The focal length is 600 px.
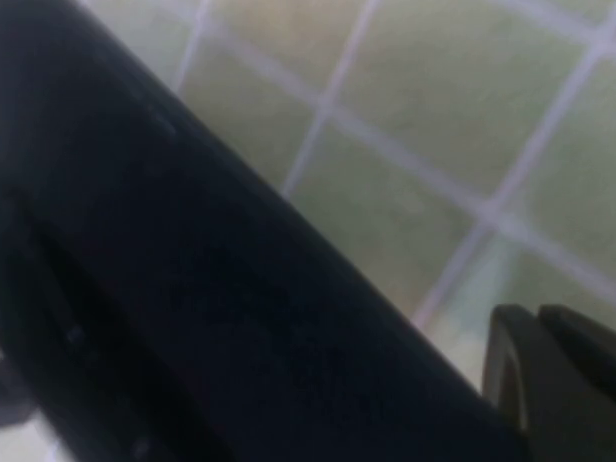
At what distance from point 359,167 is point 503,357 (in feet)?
0.21

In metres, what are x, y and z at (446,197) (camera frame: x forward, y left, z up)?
(0.144, -0.033, 0.008)

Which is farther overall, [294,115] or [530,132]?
[294,115]

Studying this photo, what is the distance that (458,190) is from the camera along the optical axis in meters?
0.14

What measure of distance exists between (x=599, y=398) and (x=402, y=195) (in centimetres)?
7.6

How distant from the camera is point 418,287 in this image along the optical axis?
0.496 feet

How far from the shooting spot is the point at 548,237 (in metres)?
0.13

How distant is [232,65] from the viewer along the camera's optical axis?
0.18 metres

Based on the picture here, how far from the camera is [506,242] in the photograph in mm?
137

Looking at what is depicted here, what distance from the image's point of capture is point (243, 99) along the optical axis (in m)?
0.18

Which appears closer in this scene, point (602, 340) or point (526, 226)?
point (602, 340)

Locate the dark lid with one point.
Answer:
(187, 323)

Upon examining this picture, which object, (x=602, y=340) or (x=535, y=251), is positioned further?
(x=535, y=251)

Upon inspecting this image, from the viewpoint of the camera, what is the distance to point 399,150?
0.15 meters

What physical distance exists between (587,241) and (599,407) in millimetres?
55

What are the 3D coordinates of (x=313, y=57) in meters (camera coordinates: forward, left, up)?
(0.160, -0.001, 0.045)

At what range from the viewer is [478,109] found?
0.449ft
